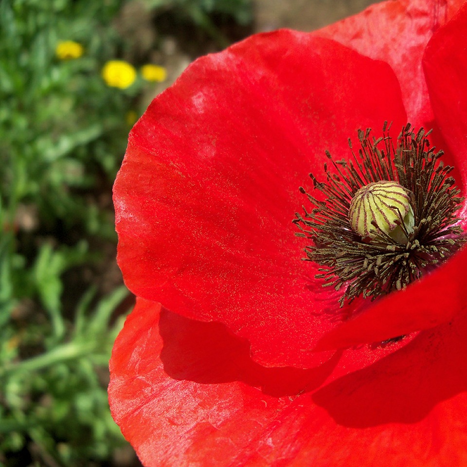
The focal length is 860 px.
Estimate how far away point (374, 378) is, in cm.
11.1
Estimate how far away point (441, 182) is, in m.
0.13
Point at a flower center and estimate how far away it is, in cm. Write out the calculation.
Position in the image: (382, 216)
Edge pixels: (326, 284), (434, 148)
Apparent size = sqrt((434 - 326)^2 + (284 - 148)^2) = 174 px
Physical size ≈ 2.6 cm
Depth = focal length * physical size / apparent size = 860 * 2.6 / 174 = 12.9 cm
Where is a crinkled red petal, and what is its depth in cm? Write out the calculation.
Position in the image: (243, 185)
Edge pixels: (193, 317), (300, 33)
Apparent size = sqrt((300 - 193)^2 + (317 - 33)^2) = 303 px
Physical size ≈ 4.5 cm
Depth = focal length * physical size / apparent size = 860 * 4.5 / 303 = 12.8 cm
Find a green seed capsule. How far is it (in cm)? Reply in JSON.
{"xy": [382, 212], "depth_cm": 12.4}
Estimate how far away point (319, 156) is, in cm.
13.3
